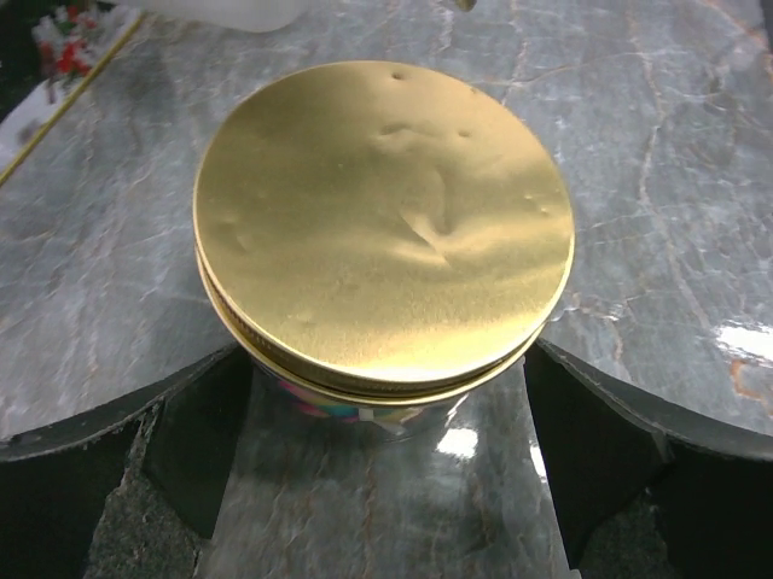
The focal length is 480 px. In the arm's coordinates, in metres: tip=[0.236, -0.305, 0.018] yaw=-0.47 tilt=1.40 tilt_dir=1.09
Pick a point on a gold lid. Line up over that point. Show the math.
Gold lid: at (382, 216)
Where the gripper would land: (388, 350)
Gap right in the image ≈ -0.004 m
Gap up in the image ≈ 0.005 m
Image right, in the arm's axes = (cos(yaw), sin(yaw)) = (cos(-0.47), sin(-0.47)) = (0.892, -0.453)
Image up, in the arm's axes = (-sin(yaw), cos(yaw)) = (0.453, 0.892)
Move = gap right × image right + gap up × image up = -0.004 × (0.892, -0.453) + 0.005 × (0.453, 0.892) = (-0.001, 0.006) m
Target = tip + move = (0.236, -0.305) + (-0.001, 0.006) = (0.235, -0.299) m
Distance to move = √((-0.001)² + 0.006²) = 0.006 m
Lined up before the move (within 0.02 m)? 0.006 < 0.02, so yes
